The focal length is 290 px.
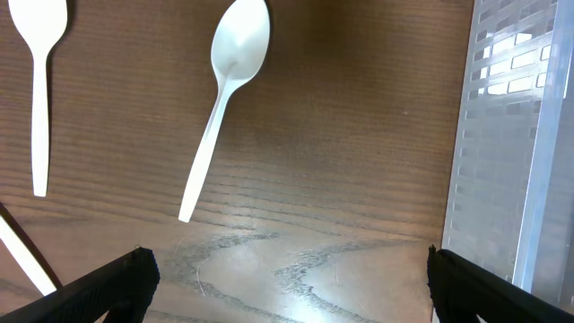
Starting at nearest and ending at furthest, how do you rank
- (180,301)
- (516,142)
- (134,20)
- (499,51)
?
(516,142)
(499,51)
(134,20)
(180,301)

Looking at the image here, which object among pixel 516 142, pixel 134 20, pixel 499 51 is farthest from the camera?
pixel 134 20

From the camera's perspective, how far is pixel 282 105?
0.705 feet

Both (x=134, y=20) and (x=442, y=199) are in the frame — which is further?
(x=442, y=199)

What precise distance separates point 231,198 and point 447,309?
164 millimetres

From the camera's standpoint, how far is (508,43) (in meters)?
0.174

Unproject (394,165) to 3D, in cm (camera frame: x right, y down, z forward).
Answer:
(8.0, 0.3, 22.3)

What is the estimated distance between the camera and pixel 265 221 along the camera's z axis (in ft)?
0.732

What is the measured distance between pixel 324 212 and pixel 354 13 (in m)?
0.148

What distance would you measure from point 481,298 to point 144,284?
3.67 inches

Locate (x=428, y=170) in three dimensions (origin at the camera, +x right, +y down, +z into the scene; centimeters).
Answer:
(10.8, 0.6, 22.5)

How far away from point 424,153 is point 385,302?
12.3 centimetres

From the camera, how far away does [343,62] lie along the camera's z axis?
0.214 m

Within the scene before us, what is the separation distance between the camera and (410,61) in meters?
0.217

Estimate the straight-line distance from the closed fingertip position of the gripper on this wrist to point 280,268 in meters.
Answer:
0.141

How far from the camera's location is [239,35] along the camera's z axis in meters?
0.204

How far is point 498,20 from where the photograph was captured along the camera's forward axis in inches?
7.28

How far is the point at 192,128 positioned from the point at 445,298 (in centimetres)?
18.6

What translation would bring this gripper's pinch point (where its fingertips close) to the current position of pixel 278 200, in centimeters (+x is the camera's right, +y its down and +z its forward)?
(-0.7, -0.5, 12.7)

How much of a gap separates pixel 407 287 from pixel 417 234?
4.4 centimetres

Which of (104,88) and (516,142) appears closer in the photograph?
(516,142)

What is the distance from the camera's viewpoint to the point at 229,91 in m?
0.209

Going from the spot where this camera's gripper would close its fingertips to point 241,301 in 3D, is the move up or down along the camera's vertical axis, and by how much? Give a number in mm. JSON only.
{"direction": "down", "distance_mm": 76}

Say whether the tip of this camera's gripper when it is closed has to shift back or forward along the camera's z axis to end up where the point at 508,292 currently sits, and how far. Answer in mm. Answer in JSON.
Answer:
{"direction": "back", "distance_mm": 33}

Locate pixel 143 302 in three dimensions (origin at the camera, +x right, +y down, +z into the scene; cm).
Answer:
(-4.5, 4.4, 8.9)

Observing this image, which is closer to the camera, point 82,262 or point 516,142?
point 516,142

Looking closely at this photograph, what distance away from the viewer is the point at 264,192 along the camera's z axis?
0.724ft
